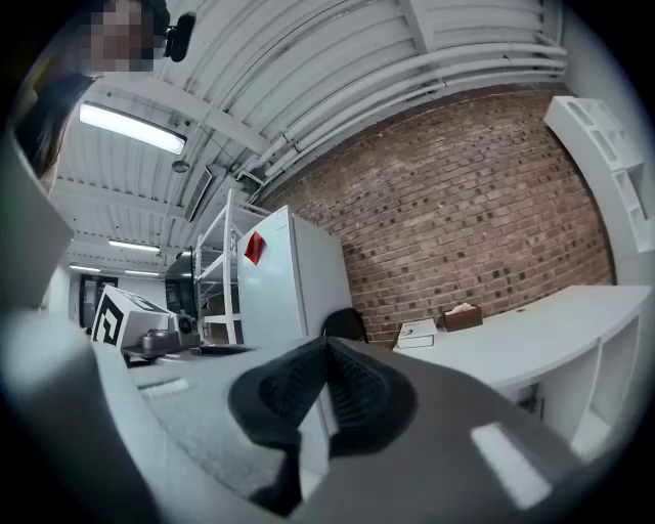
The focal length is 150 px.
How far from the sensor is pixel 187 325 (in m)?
0.112

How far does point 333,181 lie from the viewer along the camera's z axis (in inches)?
56.21

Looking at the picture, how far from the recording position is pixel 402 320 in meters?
0.974

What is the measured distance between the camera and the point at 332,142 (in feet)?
4.873

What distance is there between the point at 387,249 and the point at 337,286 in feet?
1.528

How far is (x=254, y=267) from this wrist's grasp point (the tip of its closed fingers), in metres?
0.835

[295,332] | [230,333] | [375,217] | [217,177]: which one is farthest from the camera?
[217,177]

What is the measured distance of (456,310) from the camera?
2.401 ft

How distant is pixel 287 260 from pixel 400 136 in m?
1.474

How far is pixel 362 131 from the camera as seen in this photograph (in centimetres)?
131.8

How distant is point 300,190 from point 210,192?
1.330 m

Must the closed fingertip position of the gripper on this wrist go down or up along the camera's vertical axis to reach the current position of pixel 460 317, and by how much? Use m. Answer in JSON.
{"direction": "down", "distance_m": 0.269}

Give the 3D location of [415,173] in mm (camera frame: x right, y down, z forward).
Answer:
(700, -688, 1026)

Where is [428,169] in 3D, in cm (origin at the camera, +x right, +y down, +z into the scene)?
(79.4, -71.0, 97.1)

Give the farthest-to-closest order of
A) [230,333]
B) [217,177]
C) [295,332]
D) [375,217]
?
[217,177], [375,217], [230,333], [295,332]

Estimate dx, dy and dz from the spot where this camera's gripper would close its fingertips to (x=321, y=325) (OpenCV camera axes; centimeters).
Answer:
(-1.4, 27.5, 63.6)

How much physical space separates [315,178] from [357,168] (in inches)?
18.89

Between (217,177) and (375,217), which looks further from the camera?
(217,177)

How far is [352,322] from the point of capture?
0.925 m

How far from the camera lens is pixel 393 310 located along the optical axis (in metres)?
1.017

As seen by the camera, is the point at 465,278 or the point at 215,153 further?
the point at 215,153

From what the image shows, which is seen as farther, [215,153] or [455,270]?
[215,153]

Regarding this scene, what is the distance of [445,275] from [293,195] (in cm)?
167.3

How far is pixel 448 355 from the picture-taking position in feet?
1.591

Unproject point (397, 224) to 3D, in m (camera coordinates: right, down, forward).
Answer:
(0.530, -0.268, 1.071)

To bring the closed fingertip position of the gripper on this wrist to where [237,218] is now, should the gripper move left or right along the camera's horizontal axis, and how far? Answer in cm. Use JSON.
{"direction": "left", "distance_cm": 74.3}

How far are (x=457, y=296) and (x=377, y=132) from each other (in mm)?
1595
